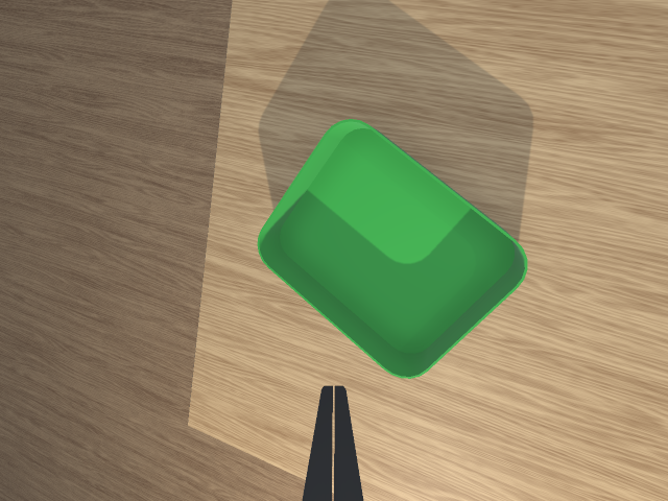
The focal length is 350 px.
camera distance: pixel [78, 208] less than the bin located at [388, 251]? Write 1 for yes and 0 for no.
0
From the bin located at [388, 251], how far is pixel [125, 467]?
Estimated: 2.45 m.
How distant is pixel [78, 208] from pixel [96, 440]?
It's about 1.42 m.
Who is nearer to the camera, pixel [384, 160] or pixel [125, 467]?
Pretty sure it's pixel [384, 160].
Which is closest to the camera between pixel [96, 440] and pixel [185, 265]?
Pixel [185, 265].
How far is pixel [214, 474] beyond pixel [558, 207] as seen from the camera?
1.47 m more distance.
